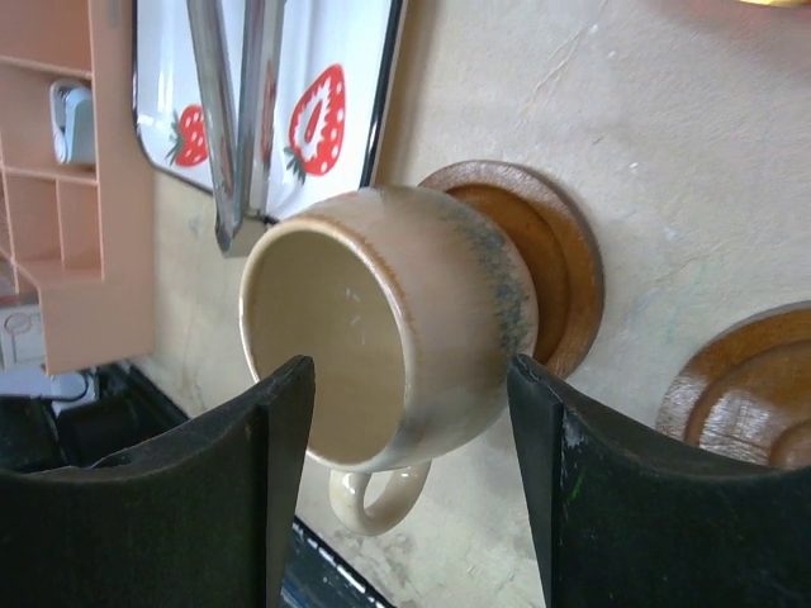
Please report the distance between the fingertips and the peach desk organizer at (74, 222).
approx. 40.0 cm

